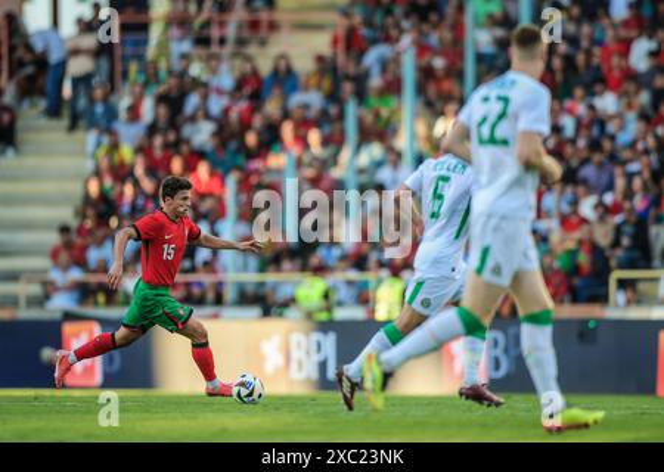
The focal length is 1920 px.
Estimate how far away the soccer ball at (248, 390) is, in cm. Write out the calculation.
Edges: (232, 388), (264, 388)
Real size ≈ 26.9 cm
Size in pixels = 264 − 232 = 32 px
Distance = focal length × real size ÷ size in pixels = 1920 × 26.9 ÷ 32 = 1614.0 cm
